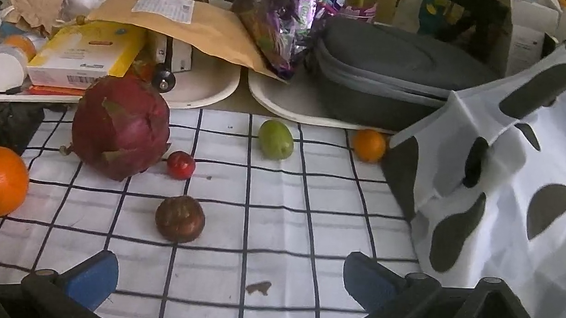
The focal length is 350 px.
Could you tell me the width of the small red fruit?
2.3cm

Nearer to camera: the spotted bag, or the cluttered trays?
the spotted bag

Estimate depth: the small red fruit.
25.6cm

